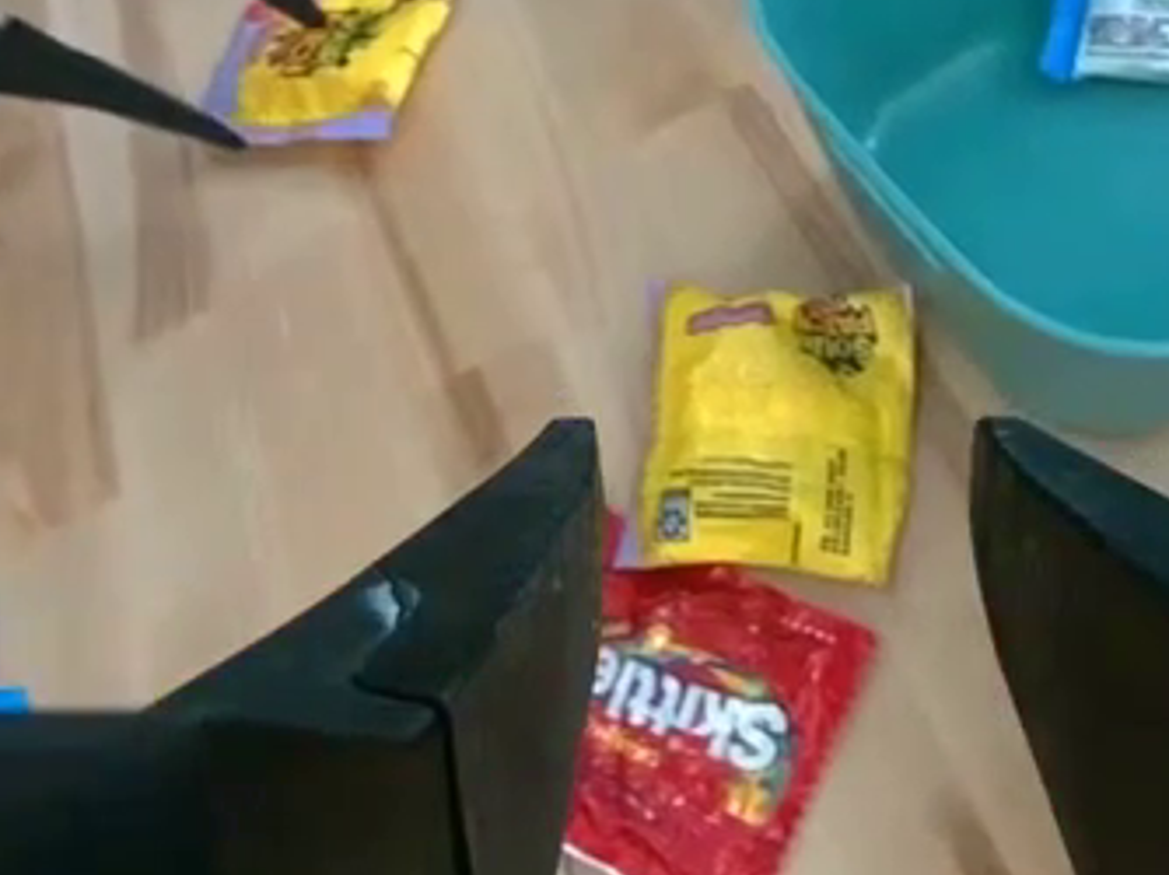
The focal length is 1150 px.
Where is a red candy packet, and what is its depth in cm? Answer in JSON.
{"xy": [733, 666], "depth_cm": 25.9}
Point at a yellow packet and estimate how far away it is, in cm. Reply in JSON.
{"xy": [789, 369], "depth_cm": 28.0}
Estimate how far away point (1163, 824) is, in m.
0.07
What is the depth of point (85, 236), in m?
0.38
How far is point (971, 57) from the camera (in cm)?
32.6
